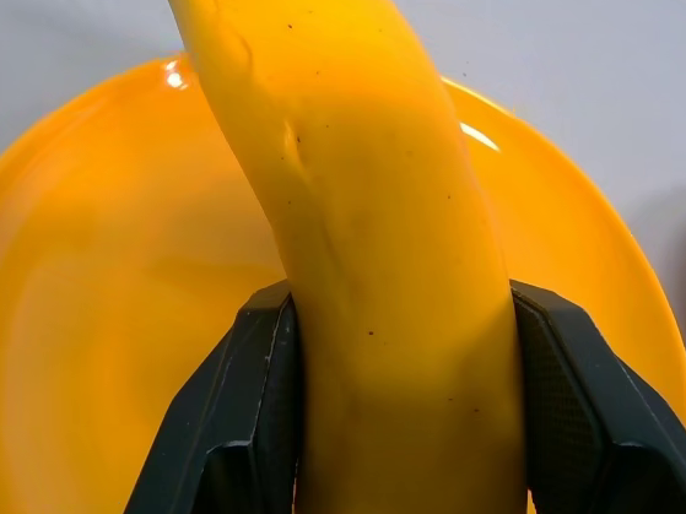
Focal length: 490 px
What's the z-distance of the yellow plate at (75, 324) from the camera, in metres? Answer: 0.124 metres from the camera.
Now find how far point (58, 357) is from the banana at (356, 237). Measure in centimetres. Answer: My estimate is 8.8 centimetres.
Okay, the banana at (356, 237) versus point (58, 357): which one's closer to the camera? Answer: The closer one is the banana at (356, 237).
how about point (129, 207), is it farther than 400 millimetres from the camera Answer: no
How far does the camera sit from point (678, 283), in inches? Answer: About 7.3 inches.
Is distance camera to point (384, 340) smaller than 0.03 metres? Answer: no
